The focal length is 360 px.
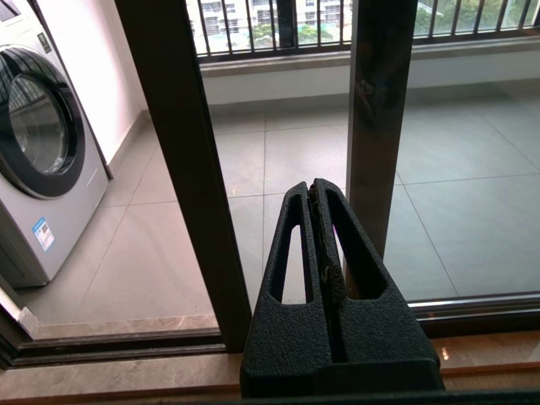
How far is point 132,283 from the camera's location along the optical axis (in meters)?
1.223

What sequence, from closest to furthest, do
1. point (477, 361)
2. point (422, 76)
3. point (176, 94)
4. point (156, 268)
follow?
point (176, 94) < point (477, 361) < point (156, 268) < point (422, 76)

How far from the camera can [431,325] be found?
92.5 centimetres

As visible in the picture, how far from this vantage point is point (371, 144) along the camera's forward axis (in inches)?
23.69

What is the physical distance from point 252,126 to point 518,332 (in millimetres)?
1466

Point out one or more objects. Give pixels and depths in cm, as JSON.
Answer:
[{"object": "washing machine", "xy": [16, 141], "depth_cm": 105.2}]

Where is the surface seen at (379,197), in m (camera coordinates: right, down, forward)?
(0.205, -0.009, 0.672)

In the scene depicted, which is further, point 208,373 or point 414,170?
point 414,170

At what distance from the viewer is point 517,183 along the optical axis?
4.317 ft

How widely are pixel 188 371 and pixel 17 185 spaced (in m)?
0.725

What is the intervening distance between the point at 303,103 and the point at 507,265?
131.7 centimetres

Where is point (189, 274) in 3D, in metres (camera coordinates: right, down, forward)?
(-0.273, 0.243, 1.234)

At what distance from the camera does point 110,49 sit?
1.769m

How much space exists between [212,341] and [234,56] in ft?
5.114

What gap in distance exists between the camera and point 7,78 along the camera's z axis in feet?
3.378

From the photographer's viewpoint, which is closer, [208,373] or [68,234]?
[208,373]

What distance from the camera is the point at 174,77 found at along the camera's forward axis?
52.6 cm

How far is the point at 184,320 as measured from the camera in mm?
1088
